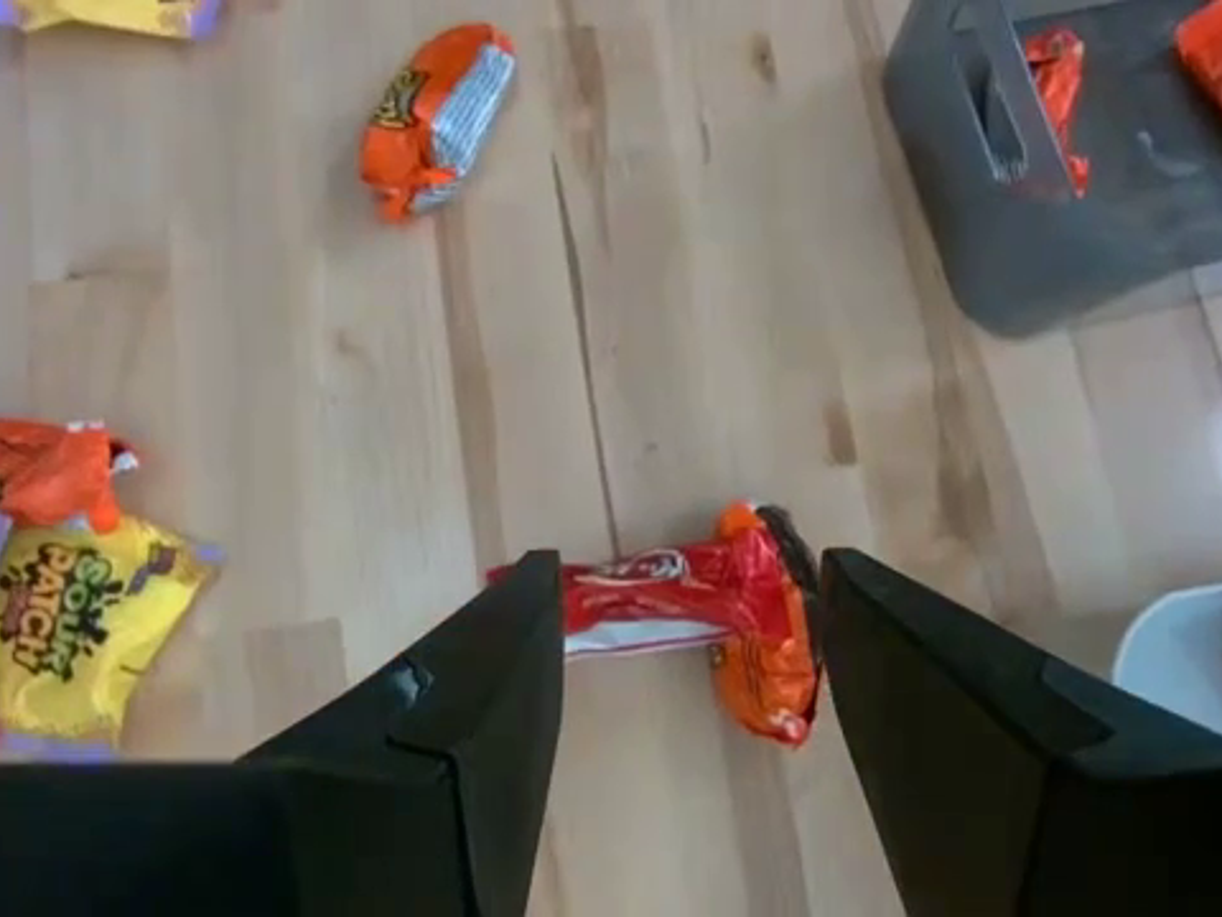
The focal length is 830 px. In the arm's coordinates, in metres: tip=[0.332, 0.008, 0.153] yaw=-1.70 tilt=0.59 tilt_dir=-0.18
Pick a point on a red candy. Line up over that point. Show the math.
Red candy: pixel (678, 599)
Where the gripper would land: (655, 620)
Error right in the picture: about 0.006 m
Error up in the picture: about 0.006 m
Picture right, in the arm's axes = (cos(yaw), sin(yaw)) = (cos(-1.70), sin(-1.70)) = (-0.129, -0.992)
Picture up, in the arm's axes = (-sin(yaw), cos(yaw)) = (0.992, -0.129)
Move = error right * picture right + error up * picture up = 0.006 * (-0.129, -0.992) + 0.006 * (0.992, -0.129) = (0.005, -0.007) m
Target = tip + move = (0.332, 0.008) + (0.005, -0.007) = (0.337, 0.001) m
Length of the move = sqrt(0.005^2 + (-0.007)^2) = 0.009 m
Lined up before the move (within 0.02 m)? 0.009 < 0.02, so yes
